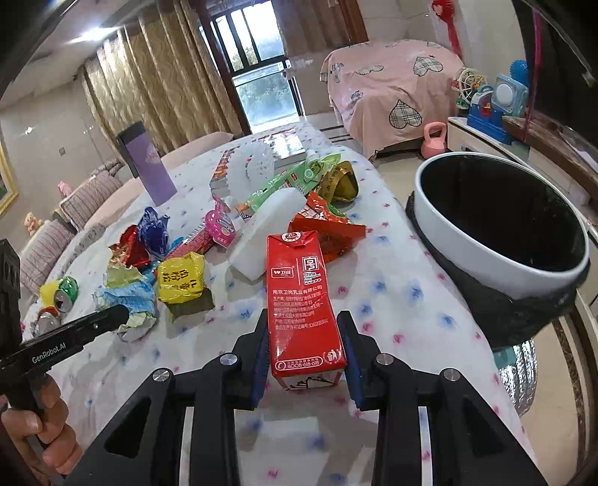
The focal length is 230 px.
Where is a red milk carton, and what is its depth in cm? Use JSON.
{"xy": [306, 345], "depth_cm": 9.0}
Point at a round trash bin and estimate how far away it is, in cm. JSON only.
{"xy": [486, 211], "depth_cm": 23.0}
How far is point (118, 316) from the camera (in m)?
0.144
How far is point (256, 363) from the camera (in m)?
0.073
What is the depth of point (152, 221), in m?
0.250
